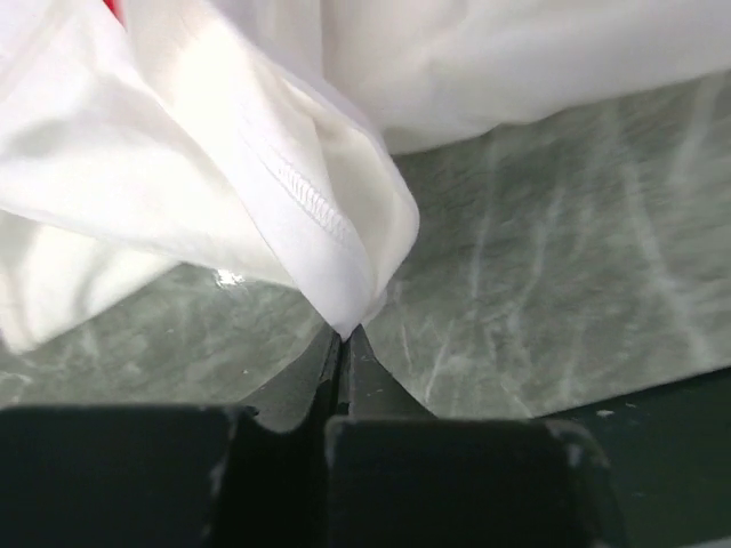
Question: What's the front-to-back distance from pixel (x=222, y=87) to pixel (x=176, y=236), relative to the camera? Measure in centimetres.
Answer: 3.5 cm

Question: Camera distance of pixel (x=546, y=248)? Measure in centimetres.
Answer: 20.3 cm

Question: how about pixel (x=300, y=309), is it farther than 54 cm from the camera
Answer: no

